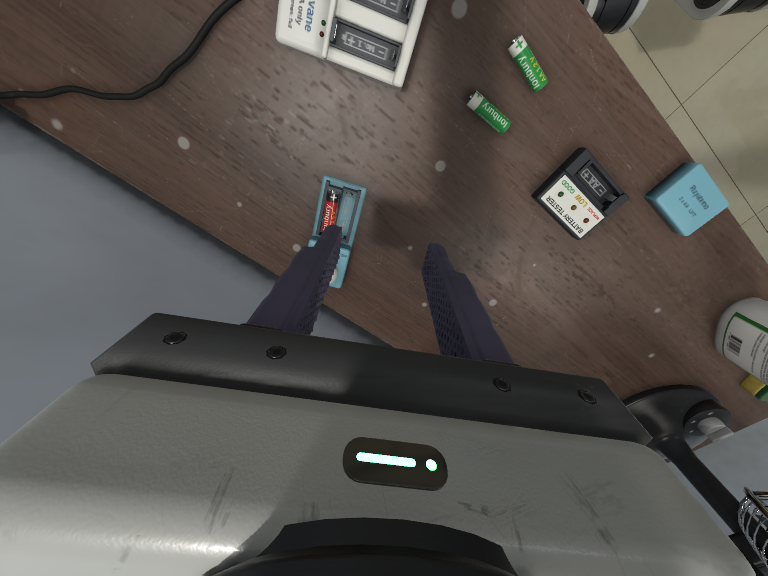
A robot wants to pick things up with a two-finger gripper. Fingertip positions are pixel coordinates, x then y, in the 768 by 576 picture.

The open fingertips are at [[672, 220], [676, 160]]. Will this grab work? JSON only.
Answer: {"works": false, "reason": "finger_hits_object"}

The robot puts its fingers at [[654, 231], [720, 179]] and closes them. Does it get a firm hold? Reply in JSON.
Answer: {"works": true}

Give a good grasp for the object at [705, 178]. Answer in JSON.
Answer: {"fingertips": [[651, 223], [713, 173]]}

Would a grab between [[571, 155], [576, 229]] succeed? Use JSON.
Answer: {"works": false, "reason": "too_narrow"}

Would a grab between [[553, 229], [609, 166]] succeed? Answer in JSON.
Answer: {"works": true}

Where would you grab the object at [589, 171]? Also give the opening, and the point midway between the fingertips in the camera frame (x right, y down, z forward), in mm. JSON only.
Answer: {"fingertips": [[539, 220], [613, 166]], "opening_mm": 90, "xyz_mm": [222, -109, 336]}

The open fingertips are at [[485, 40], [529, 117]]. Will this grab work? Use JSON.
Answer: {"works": false, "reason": "misses"}

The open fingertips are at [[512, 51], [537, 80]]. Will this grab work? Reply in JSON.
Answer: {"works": false, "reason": "too_narrow"}

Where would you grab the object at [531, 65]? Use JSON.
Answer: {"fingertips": [[509, 81], [541, 49]]}

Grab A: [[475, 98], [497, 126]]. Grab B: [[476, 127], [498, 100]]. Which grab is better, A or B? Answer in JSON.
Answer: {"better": "B", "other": "too_narrow"}

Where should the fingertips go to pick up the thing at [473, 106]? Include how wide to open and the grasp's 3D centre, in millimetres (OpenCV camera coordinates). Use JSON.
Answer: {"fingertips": [[474, 129], [499, 95]], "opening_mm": 36, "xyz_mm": [106, -182, 299]}

